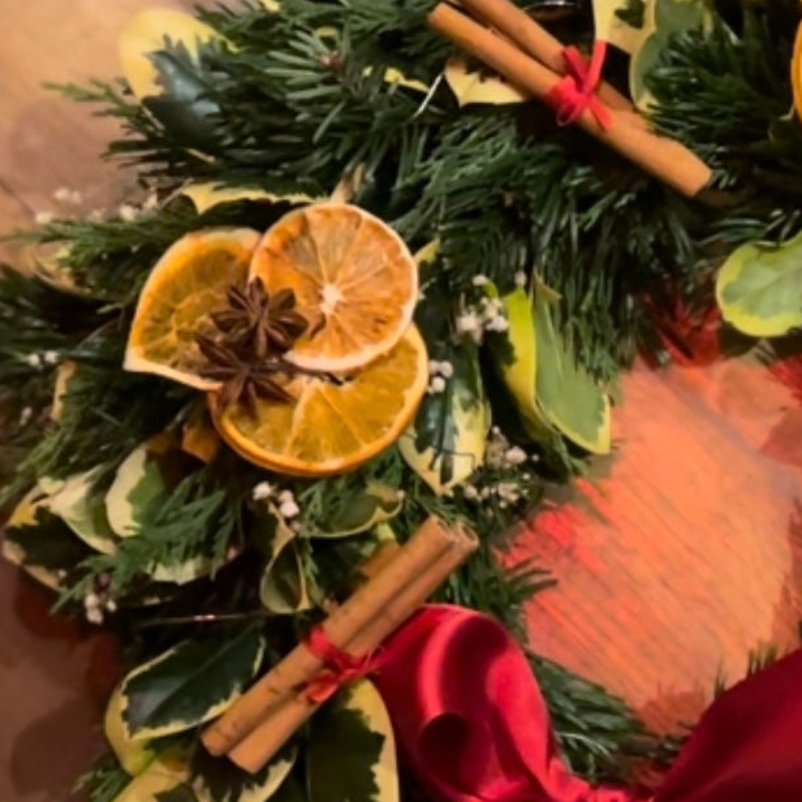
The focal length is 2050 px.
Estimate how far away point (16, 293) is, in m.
0.572
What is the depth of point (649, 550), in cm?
58.3
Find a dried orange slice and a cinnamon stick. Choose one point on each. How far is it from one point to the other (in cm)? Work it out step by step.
Dried orange slice: pixel (332, 414), depth ≈ 51.7 cm
Cinnamon stick: pixel (546, 81), depth ≈ 53.1 cm
Offset across the image ≈ 10.2 cm
Depth offset = 53.1 - 51.7 = 1.4 cm
Distance = sqrt(offset across the image^2 + depth offset^2) = sqrt(10.2^2 + 1.4^2) = 10.3 cm
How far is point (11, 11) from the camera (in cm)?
59.1
